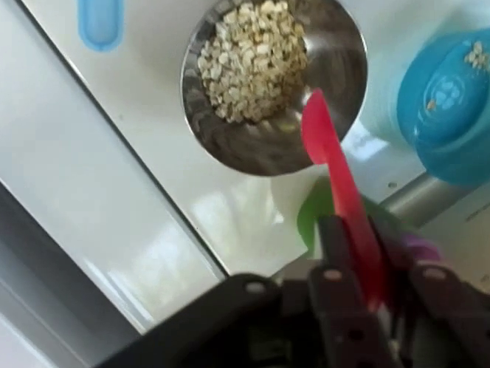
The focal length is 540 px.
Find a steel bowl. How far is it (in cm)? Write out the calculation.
Position in the image: (259, 148)
Opposite edges: (181, 78), (366, 78)
Apparent size = 366 - 181 = 185 px
Actual size ≈ 12.0 cm
Distance = focal length · actual size / apparent size = 540 · 12.0 / 185 = 35.0 cm
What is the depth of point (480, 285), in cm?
42.2
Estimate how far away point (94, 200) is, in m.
0.398
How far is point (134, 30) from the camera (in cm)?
35.9
